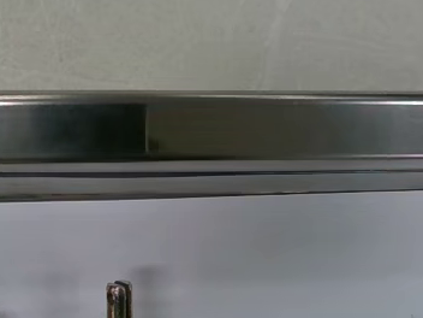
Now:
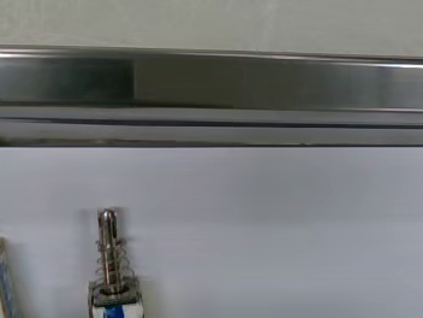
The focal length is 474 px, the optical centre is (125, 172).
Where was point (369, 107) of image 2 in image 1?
[398, 154]
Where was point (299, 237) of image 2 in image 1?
[316, 297]
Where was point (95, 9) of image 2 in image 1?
[71, 41]
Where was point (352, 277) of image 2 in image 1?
out of view
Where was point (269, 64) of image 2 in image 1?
[274, 106]
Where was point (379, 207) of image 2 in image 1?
[408, 260]
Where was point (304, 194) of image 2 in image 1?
[320, 247]
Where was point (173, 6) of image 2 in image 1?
[161, 36]
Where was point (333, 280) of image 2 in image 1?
out of view
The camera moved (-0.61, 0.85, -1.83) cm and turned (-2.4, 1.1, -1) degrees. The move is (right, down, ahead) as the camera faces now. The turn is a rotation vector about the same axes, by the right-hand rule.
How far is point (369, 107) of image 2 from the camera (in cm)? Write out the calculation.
Match in image 1: (398, 154)
Lens distortion: small
With the camera's turn undone = (398, 154) rotated by (2.4, -1.1, 1) degrees = (387, 139)
Shift in y = 139 - 107 = 32 px
Pixels from centre = 139 - 172 = -33 px
Depth = (focal length * move down - pixels from centre * move ahead) / shift = (474 * 0.85 - (-33) * (-1.83)) / 32 = (402.9 - 60.39) / 32 = 342.51 / 32 = 10.7 cm
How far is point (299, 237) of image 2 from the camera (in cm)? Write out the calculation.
Match in image 1: (316, 297)
Lens distortion: small
With the camera's turn undone = (316, 297) rotated by (2.4, -1.1, 1) degrees = (302, 278)
Shift in y = 278 - 237 = 41 px
Pixels from centre = 278 - 172 = 106 px
Depth = (focal length * move down - pixels from centre * move ahead) / shift = (474 * 0.85 - 106 * (-1.83)) / 41 = (402.9 - (-193.98)) / 41 = 596.88 / 41 = 14.6 cm
